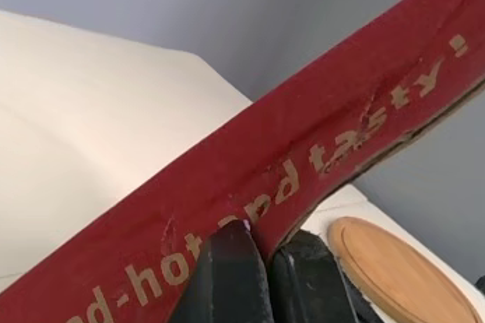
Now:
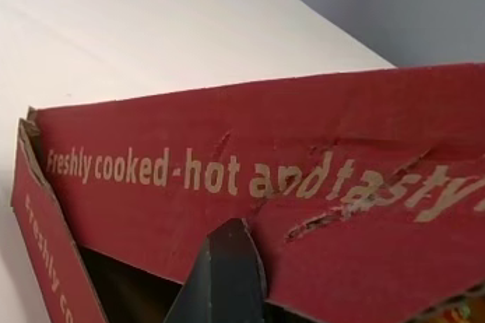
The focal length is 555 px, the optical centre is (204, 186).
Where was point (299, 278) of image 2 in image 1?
on the gripper
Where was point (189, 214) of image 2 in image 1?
out of view
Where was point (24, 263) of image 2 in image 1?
out of view
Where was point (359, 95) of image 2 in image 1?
on the gripper
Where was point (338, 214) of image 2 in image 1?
on the gripper
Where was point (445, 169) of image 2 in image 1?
on the gripper
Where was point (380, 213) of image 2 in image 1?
on the gripper
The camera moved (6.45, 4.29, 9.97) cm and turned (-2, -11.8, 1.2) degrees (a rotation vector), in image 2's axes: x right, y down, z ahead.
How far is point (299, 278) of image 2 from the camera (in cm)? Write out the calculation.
In image 1: it moves with the camera, so can't triangulate
Estimated depth: about 6.8 cm
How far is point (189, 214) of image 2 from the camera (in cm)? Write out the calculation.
In image 1: out of view, so can't triangulate
Estimated depth: about 11.8 cm
